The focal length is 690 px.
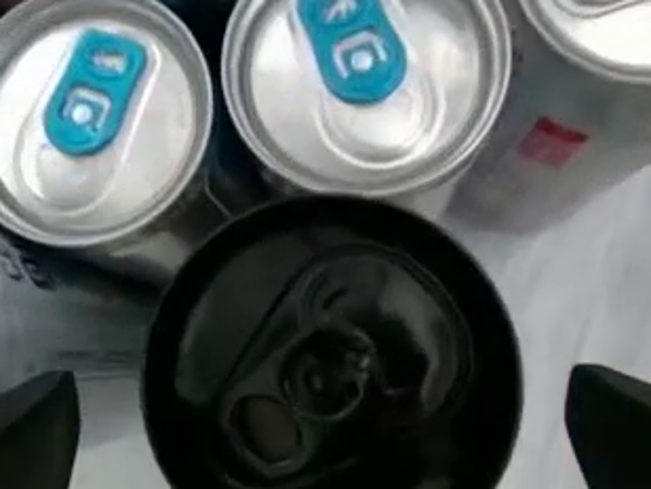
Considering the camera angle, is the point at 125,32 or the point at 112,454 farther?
the point at 112,454

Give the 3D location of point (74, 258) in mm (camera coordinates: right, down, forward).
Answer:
(-54, 3, 143)

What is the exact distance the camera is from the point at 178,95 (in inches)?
5.12

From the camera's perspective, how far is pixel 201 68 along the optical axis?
0.127 meters

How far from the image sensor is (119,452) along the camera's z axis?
25.0cm

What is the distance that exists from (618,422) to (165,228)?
0.086 metres

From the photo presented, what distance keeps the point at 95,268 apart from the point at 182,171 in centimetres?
4.2

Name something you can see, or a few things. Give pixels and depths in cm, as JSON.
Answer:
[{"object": "black-topped can", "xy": [331, 384], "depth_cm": 10.7}, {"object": "blue-tabbed silver cans", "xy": [365, 55], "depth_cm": 13.0}]

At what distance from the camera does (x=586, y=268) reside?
25.6 cm

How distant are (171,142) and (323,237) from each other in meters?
0.038

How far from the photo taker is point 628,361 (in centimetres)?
25.0

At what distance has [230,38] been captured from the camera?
0.129m

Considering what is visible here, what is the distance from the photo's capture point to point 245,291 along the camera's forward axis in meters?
0.113

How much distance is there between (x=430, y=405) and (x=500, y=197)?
4.51 inches

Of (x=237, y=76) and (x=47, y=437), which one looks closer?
(x=47, y=437)

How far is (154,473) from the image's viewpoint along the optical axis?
248 mm

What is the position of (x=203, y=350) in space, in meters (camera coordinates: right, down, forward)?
(-0.021, 0.018, 0.112)

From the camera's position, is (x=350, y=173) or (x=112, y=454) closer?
(x=350, y=173)
